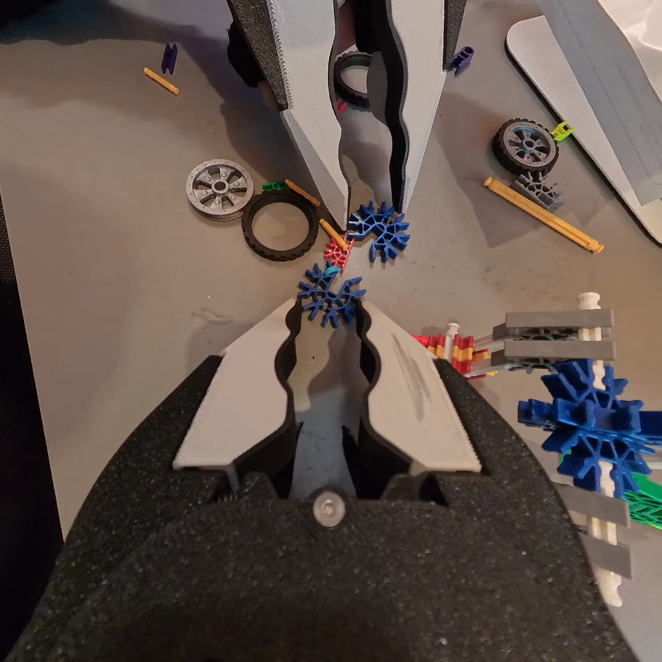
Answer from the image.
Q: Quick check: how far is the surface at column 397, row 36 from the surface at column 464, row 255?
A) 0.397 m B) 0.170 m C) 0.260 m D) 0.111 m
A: D
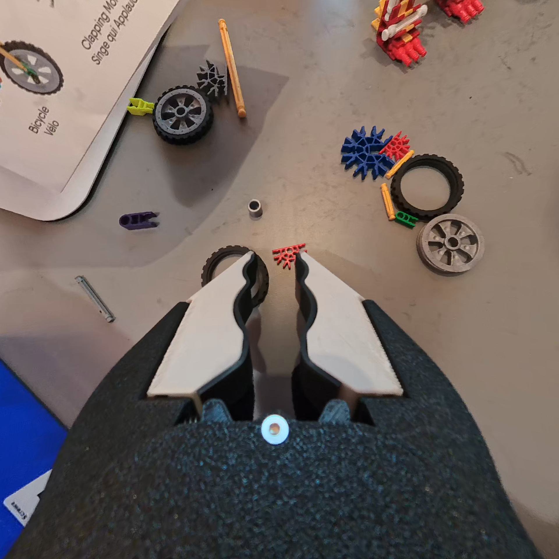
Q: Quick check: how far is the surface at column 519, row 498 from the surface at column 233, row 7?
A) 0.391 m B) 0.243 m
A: A
